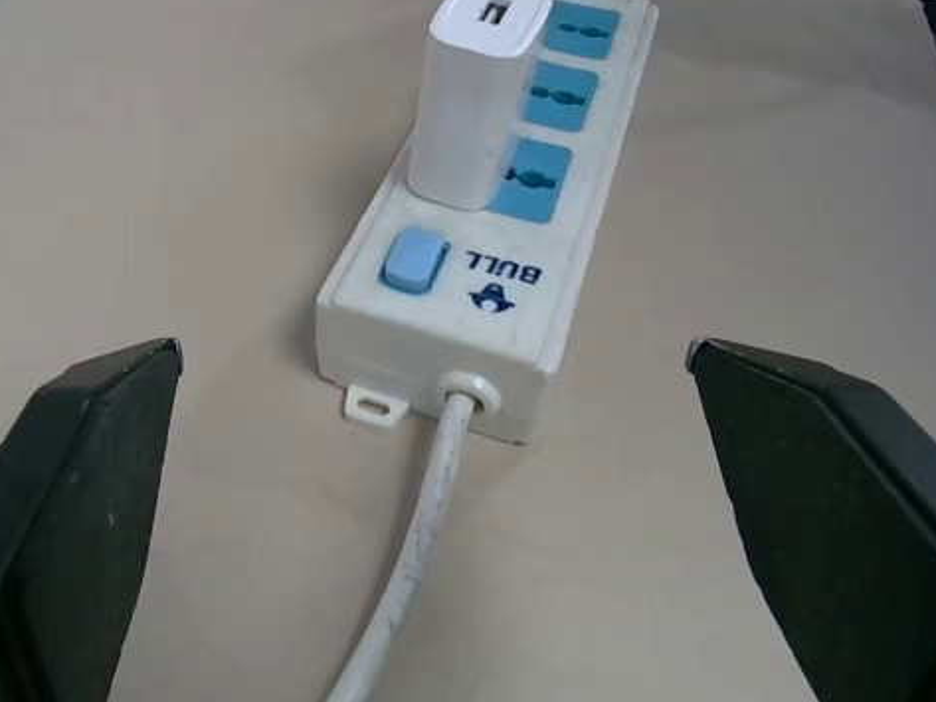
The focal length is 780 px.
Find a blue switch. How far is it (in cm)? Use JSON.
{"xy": [412, 263], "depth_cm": 18.1}
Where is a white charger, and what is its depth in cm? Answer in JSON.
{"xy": [487, 26], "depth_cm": 17.3}
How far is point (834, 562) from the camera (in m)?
0.071
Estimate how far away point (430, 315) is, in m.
0.177
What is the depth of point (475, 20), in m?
0.174
